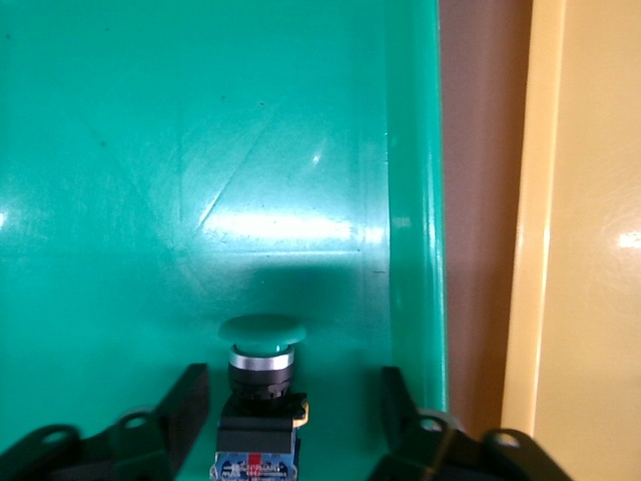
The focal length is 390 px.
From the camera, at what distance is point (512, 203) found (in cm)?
19.8

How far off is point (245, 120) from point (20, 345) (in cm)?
16.0

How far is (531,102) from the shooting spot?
0.567 feet

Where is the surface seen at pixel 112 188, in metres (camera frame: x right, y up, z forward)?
(-0.106, 0.027, 0.195)

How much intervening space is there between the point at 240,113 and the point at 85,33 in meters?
0.09

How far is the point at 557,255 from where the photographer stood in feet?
0.64

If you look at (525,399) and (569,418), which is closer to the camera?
(525,399)

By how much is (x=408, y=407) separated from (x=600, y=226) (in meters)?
0.15

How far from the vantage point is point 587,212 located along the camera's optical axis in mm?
197

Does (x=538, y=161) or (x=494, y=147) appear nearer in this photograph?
(x=538, y=161)

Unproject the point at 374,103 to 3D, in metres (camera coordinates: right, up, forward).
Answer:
(0.026, 0.071, 0.198)

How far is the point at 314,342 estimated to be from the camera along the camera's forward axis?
0.19 metres

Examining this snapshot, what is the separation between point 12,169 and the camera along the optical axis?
0.19 metres

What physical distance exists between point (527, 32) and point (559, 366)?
173 mm

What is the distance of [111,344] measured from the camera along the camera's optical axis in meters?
0.19

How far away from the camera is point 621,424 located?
194 millimetres

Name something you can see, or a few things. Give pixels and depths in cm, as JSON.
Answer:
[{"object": "green tray", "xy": [200, 150], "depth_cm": 19.6}, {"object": "green button", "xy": [260, 376], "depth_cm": 16.5}]
